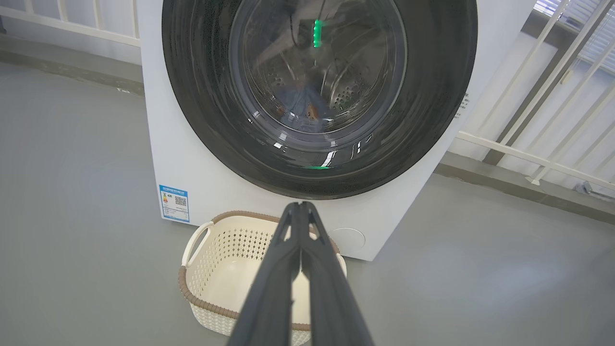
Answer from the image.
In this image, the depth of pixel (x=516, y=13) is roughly 321 mm.
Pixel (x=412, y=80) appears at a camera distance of 374 mm.
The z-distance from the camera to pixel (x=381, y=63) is 393 mm.
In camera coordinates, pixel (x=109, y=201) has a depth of 627 mm.
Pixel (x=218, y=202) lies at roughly 555 mm from the camera.
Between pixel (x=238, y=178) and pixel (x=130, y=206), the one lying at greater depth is pixel (x=130, y=206).
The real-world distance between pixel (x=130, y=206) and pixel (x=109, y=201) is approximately 60 mm.
